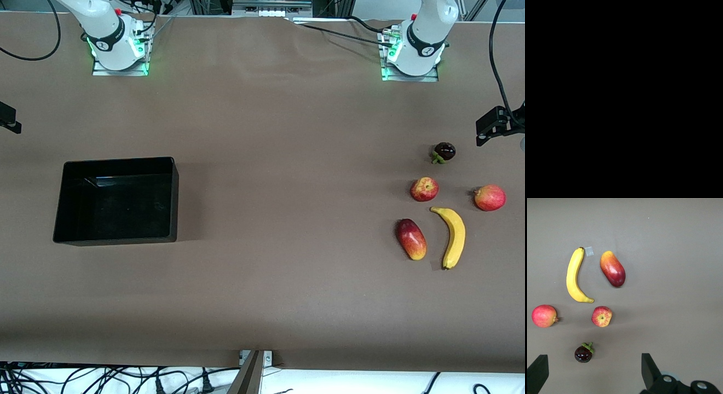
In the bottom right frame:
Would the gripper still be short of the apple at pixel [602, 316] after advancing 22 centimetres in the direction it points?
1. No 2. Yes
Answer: 2.
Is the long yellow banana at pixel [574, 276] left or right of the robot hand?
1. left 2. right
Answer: 1.
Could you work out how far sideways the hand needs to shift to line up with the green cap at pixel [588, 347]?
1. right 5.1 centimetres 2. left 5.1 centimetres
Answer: 2.
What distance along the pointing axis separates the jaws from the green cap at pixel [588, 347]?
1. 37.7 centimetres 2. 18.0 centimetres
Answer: 1.
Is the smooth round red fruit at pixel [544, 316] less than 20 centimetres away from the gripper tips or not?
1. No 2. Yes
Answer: 1.
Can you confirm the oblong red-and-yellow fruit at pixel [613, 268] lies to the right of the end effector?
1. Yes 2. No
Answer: 1.
